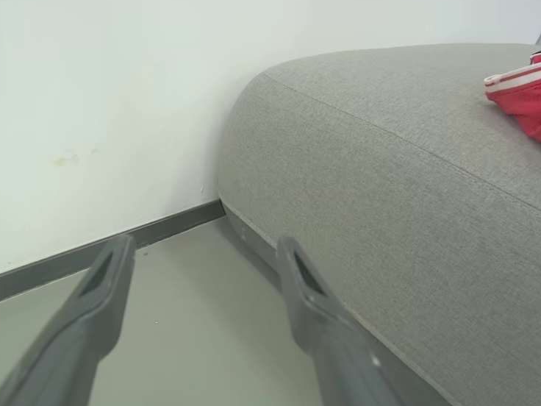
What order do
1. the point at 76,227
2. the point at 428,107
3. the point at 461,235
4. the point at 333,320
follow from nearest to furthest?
the point at 333,320 < the point at 461,235 < the point at 428,107 < the point at 76,227

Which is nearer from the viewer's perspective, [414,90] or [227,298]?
[414,90]

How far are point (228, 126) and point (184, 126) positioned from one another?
74 mm

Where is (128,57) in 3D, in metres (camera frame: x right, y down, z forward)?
(-0.183, -0.191, 0.450)

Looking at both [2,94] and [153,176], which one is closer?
[2,94]

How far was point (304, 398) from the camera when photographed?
47.5 centimetres

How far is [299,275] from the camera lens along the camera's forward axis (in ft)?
0.32

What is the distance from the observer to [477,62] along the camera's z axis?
620 mm

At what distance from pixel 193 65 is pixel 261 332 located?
41.7 cm

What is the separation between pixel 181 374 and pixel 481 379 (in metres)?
0.34

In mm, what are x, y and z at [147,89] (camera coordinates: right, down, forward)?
(-172, -161, 492)

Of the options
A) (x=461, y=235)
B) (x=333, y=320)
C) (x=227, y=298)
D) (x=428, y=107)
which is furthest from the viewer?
(x=227, y=298)

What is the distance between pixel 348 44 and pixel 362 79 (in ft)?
1.03

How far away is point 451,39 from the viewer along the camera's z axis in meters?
1.06

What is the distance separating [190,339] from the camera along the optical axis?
19.73 inches

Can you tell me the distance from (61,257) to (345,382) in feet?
1.84

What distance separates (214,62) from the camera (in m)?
0.55

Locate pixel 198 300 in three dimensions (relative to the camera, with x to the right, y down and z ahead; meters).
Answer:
(-0.117, 0.160, 0.564)

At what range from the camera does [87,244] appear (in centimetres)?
54.0

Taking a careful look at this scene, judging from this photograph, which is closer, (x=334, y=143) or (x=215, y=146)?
(x=334, y=143)

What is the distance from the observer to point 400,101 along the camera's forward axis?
440 mm

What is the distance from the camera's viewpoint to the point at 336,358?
2.92 inches

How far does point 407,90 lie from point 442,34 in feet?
2.21
